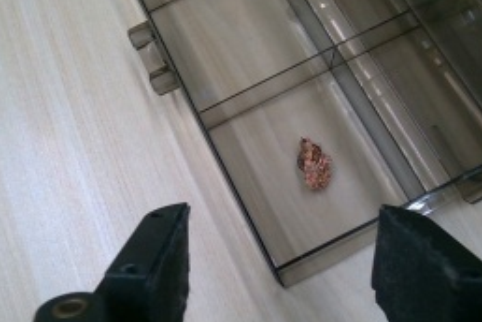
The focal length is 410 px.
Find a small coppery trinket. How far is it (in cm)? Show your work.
Pixel: (312, 160)
Opposite edges: (311, 188), (316, 145)
Apparent span = √((316 - 311)² + (188 - 145)²) = 43 px
Real span ≈ 1.9 cm
Distance = focal length × real span / apparent span = 410 × 1.9 / 43 = 18.1 cm
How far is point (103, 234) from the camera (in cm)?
18.0
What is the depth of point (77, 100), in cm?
19.6
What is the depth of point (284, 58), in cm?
19.5
